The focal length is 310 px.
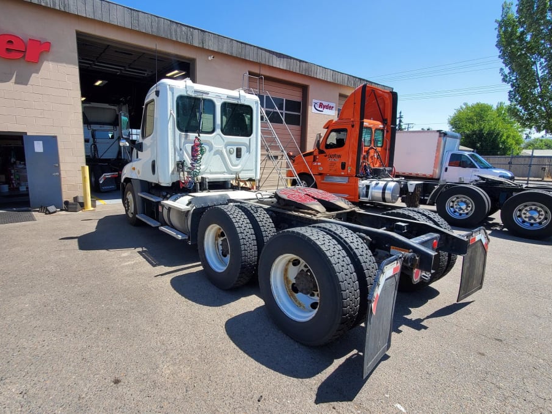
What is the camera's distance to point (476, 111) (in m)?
56.0

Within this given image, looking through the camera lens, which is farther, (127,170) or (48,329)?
(127,170)

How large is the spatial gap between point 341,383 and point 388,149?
9.15m

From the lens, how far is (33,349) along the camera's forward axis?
8.23 ft

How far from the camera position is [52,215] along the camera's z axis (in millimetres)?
8154

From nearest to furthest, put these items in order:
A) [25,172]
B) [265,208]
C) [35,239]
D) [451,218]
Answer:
1. [265,208]
2. [35,239]
3. [451,218]
4. [25,172]

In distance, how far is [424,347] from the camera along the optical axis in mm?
2927

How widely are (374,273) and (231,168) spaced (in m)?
3.89

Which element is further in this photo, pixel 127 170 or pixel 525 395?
pixel 127 170

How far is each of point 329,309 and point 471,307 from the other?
2.25 meters

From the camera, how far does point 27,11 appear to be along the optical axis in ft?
26.8

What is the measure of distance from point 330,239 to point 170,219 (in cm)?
349

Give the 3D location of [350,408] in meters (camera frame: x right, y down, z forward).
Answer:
(0.49, 1.36, 2.16)

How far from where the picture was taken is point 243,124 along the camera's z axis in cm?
611

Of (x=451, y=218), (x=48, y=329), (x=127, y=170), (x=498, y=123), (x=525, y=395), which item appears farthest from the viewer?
(x=498, y=123)

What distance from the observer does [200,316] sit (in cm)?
324

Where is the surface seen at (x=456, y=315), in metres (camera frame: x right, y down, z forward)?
(1.95, 1.18, 3.58)

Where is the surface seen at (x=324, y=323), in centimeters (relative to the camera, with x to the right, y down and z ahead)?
(38, 95, 257)

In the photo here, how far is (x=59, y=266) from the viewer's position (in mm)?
4438

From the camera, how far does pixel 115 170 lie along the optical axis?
42.9 ft

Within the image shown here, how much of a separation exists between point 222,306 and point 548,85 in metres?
18.7

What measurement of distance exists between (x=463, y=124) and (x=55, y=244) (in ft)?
198

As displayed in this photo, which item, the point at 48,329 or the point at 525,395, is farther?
the point at 48,329
